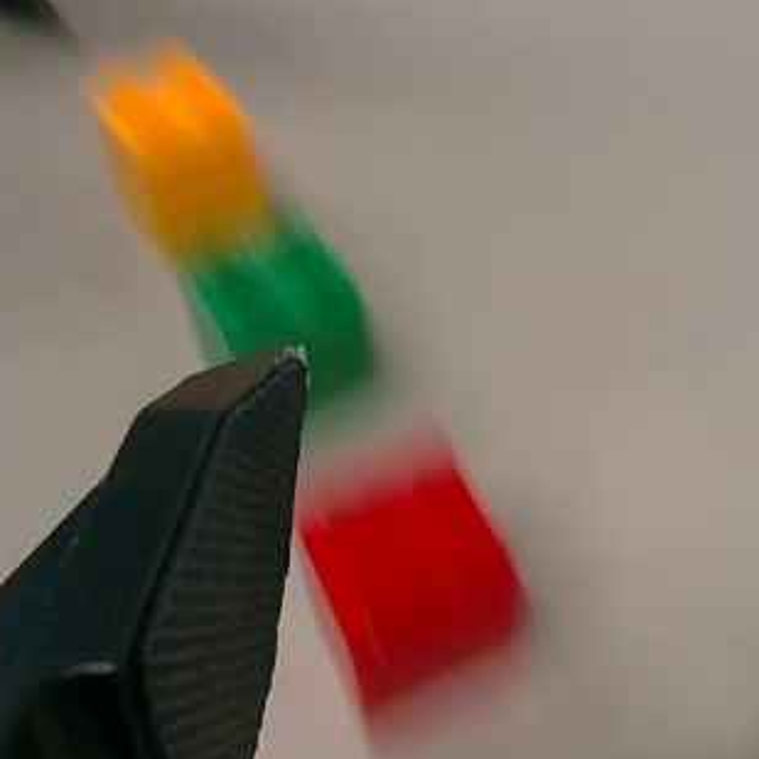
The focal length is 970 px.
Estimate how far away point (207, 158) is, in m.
0.22
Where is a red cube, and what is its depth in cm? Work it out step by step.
Position in the image: (411, 576)
Edges: (327, 611), (497, 533)
Span in pixels = sqrt((497 - 327)**2 + (611 - 533)**2) = 187 px
Real span ~ 3.0 cm
Depth = focal length * real span / span in pixels = 970 * 3.0 / 187 = 15.6 cm
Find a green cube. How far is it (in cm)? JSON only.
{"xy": [281, 300], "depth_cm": 19.9}
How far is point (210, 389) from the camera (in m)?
0.08
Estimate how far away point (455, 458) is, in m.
0.19
